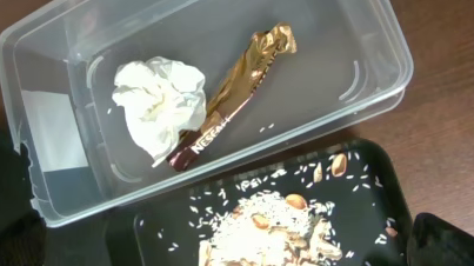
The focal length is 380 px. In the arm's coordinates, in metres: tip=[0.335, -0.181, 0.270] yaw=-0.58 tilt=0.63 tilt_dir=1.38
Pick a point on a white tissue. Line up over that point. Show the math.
White tissue: pixel (159, 93)
Spot straight below the gripper: (304, 170)
Error right in the image ≈ -0.126 m
Error up in the image ≈ 0.069 m
Image right, in the arm's axes = (cos(yaw), sin(yaw)) = (cos(-0.58), sin(-0.58)) = (0.836, -0.548)
Image up, in the arm's axes = (-sin(yaw), cos(yaw)) = (0.548, 0.836)
Move = error right * image right + error up * image up = -0.126 * (0.836, -0.548) + 0.069 * (0.548, 0.836) = (-0.068, 0.127) m
New position = tip + move = (0.335, -0.181) + (-0.068, 0.127) = (0.267, -0.054) m
Distance to move = sqrt((-0.068)^2 + 0.127^2) = 0.144 m
Lined up before the move (within 0.02 m)? 0.144 >= 0.02, so no
